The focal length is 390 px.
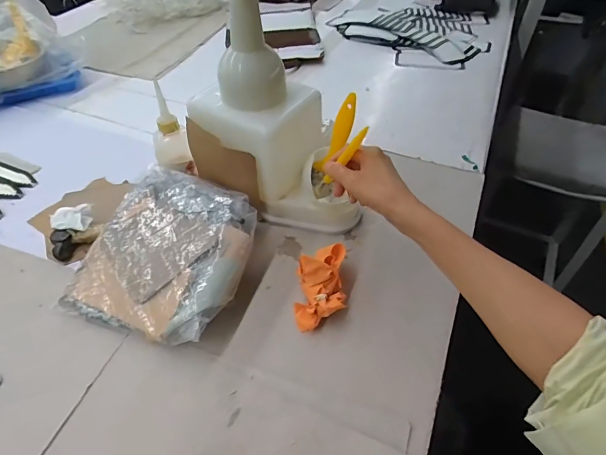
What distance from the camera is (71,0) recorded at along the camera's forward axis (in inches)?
51.42

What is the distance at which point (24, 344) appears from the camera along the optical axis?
45.9 cm

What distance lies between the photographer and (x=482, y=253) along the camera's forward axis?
0.378 meters

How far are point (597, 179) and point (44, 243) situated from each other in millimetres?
1203

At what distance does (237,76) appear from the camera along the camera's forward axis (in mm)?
500

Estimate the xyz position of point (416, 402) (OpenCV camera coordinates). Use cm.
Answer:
(11.8, 18.2, 40.6)

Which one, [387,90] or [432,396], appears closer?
[432,396]

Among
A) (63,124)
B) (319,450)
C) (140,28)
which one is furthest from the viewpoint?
(140,28)

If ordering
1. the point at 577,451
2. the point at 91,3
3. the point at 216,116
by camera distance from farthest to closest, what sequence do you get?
the point at 91,3, the point at 216,116, the point at 577,451

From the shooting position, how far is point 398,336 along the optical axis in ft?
1.501

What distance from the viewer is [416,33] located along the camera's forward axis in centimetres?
106.5

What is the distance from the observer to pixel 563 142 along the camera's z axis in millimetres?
1041

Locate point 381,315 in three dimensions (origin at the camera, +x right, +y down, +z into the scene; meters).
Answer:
(0.096, 0.107, 0.477)

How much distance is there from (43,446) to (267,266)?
0.996 feet

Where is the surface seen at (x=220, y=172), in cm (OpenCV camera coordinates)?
(-11.9, -8.0, 56.3)

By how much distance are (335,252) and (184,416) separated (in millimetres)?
254

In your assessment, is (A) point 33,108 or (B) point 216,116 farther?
(A) point 33,108

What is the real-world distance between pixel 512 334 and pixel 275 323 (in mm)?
255

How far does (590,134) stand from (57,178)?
4.012 feet

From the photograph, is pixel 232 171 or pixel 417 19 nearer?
pixel 232 171

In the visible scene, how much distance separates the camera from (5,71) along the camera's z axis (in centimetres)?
81.5

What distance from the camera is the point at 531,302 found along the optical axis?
347 millimetres

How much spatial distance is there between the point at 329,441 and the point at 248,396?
0.094 meters
